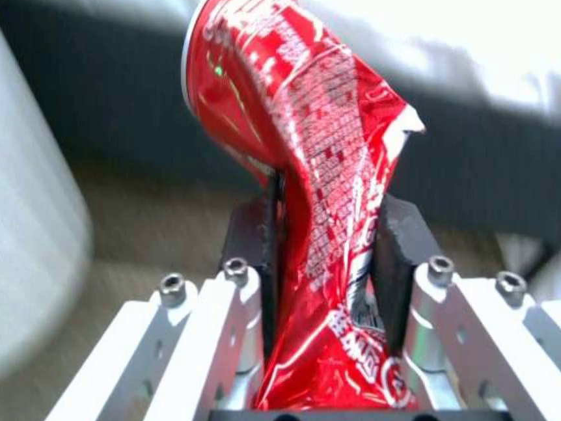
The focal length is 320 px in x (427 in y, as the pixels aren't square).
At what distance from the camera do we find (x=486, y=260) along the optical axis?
699 mm

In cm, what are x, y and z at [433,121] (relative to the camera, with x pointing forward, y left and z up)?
(34.7, -17.5, 7.7)

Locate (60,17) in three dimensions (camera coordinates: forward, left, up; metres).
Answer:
(0.308, 0.212, 0.140)

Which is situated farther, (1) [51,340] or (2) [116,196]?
(2) [116,196]

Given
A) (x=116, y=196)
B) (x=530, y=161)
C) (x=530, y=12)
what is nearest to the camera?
(x=530, y=12)

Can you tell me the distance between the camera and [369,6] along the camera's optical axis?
263 millimetres

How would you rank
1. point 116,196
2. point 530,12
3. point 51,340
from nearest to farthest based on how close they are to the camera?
point 530,12 < point 51,340 < point 116,196

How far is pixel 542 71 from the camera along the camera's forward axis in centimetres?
28.5

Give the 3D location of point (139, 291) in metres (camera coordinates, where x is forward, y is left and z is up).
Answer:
(0.522, 0.227, -0.098)

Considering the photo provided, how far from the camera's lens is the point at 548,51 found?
0.272 metres

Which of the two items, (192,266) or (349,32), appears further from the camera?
(192,266)

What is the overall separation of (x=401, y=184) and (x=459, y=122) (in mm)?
88

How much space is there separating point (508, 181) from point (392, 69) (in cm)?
20.6

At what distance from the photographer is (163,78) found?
1.119 feet

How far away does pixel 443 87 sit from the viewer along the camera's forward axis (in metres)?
0.322

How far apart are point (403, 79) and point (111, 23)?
0.296 meters

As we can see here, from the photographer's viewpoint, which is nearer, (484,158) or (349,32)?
(349,32)

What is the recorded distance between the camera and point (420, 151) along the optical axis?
37.1cm

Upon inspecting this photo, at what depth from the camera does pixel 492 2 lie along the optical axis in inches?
10.19

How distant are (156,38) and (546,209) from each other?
50.5 centimetres

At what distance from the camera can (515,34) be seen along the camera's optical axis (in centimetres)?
26.6

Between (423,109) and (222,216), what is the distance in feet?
1.362

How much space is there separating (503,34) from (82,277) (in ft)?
1.988
